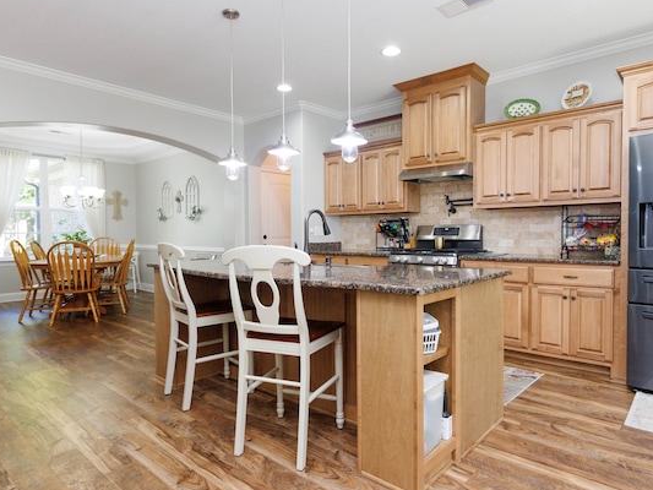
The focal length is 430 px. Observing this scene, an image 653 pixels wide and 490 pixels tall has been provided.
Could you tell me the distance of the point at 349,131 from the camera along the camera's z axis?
2.50m

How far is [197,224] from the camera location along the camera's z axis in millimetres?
7255

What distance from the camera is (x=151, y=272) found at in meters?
7.99

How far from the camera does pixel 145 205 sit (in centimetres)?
836

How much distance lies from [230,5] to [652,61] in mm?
2837

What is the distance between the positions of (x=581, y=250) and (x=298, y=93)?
320 centimetres

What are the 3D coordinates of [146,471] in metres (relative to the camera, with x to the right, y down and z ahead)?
(-0.81, 1.02, 1.97)

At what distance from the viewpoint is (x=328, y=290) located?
251cm

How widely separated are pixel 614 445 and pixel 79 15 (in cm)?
424

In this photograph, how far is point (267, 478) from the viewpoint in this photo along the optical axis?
189cm

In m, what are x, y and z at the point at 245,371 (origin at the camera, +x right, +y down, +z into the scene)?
(-0.39, 0.62, 2.11)

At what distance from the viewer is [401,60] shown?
12.5 ft

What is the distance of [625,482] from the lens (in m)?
1.79

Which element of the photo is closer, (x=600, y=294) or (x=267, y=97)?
(x=600, y=294)

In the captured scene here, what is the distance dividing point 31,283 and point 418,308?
227 inches

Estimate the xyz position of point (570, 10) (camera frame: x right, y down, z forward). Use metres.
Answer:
(1.69, -1.63, 2.95)

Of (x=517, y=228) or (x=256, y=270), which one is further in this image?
(x=517, y=228)

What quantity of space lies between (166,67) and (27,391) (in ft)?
9.41

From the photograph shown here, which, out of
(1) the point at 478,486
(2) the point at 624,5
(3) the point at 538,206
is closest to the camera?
(1) the point at 478,486

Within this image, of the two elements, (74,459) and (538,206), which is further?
(538,206)

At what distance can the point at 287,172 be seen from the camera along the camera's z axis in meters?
6.10

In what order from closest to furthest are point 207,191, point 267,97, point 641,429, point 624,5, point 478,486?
point 478,486, point 641,429, point 624,5, point 267,97, point 207,191

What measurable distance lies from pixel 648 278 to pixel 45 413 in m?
3.89
